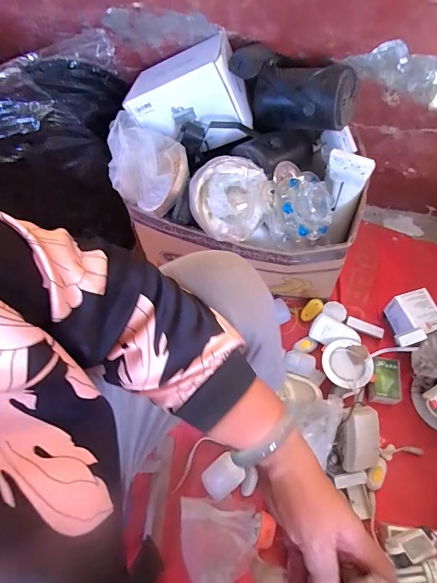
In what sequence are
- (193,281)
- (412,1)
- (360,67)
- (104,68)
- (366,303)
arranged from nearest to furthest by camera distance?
1. (193,281)
2. (412,1)
3. (360,67)
4. (104,68)
5. (366,303)

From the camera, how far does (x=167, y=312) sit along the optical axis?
0.31 meters

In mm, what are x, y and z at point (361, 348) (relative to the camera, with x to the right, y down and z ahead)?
(302, 118, 747)

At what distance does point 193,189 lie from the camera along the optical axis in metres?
0.60

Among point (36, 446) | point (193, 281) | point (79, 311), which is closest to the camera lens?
point (36, 446)

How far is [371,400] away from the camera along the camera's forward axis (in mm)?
741

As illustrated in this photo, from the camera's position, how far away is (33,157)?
72.1cm

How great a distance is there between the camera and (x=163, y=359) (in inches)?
11.88

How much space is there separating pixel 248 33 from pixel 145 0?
20.1 centimetres

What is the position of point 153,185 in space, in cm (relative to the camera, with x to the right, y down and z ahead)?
(-10.7, -17.6, 59.0)

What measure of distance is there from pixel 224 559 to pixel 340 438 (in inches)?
10.89

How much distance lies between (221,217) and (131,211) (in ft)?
0.68

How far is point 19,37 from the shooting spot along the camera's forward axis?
31.05 inches

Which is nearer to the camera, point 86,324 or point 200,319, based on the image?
point 86,324

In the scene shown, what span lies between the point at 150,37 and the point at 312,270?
560 mm

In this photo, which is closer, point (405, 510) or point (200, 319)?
point (200, 319)

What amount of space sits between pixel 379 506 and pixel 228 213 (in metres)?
0.62

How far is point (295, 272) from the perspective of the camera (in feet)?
2.28

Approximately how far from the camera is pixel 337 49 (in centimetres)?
59.9

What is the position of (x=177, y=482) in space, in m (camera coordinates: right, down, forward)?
(-0.078, 0.369, 0.718)

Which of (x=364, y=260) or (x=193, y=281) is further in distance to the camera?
(x=364, y=260)

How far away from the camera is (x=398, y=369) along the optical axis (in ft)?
2.39

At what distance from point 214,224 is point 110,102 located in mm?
395
